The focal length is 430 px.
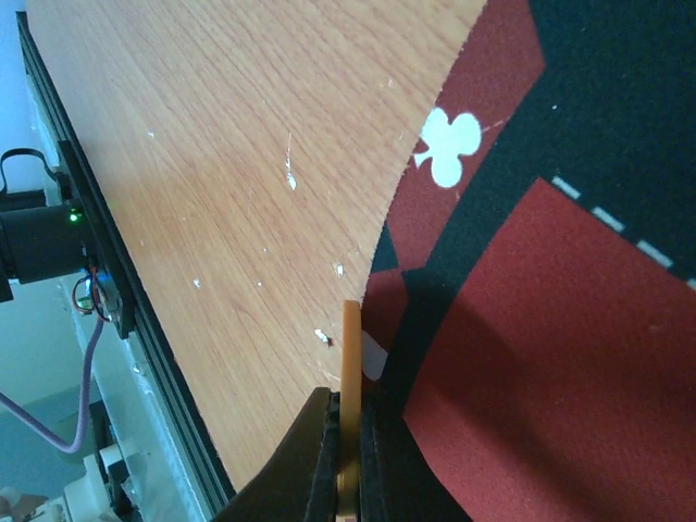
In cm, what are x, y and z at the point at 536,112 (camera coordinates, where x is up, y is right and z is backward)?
(2.3, 3.0, -6.7)

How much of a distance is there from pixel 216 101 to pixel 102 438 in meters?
0.850

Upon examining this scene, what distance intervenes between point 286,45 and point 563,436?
113 mm

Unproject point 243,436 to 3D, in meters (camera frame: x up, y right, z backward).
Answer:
(-0.092, -0.054, -0.219)

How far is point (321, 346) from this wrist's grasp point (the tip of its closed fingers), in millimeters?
44

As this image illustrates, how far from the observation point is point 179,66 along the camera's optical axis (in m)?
0.174

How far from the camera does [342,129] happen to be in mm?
106

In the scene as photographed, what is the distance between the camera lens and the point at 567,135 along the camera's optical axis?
0.210 feet

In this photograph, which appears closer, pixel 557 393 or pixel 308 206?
pixel 557 393

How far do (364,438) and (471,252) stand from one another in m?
0.040

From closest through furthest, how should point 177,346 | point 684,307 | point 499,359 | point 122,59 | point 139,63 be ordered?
1. point 684,307
2. point 499,359
3. point 139,63
4. point 122,59
5. point 177,346

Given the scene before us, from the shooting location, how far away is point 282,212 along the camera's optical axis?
0.451 ft

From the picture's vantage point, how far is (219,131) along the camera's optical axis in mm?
159

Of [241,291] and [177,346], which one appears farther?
[177,346]

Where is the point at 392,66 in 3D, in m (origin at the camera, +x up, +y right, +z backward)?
(0.041, 0.009, -0.090)

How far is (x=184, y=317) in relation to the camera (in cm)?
25.1

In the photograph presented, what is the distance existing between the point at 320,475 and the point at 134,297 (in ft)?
1.055

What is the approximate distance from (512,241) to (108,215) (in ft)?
1.208

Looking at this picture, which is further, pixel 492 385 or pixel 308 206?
pixel 308 206

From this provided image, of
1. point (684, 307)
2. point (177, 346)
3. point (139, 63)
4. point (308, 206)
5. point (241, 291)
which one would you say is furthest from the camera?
point (177, 346)

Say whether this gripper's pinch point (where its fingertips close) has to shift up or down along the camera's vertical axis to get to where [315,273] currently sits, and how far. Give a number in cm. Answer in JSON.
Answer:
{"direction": "up", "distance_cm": 2.8}

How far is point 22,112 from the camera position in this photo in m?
0.572

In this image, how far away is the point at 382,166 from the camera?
0.325 feet

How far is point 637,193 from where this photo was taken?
0.059 meters

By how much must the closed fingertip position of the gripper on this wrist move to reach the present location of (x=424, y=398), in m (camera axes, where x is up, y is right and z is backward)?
(-0.001, 0.017, -0.006)

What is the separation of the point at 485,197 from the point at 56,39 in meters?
0.422

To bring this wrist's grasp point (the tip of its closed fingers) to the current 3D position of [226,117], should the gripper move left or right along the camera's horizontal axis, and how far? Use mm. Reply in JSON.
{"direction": "left", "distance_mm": 45}
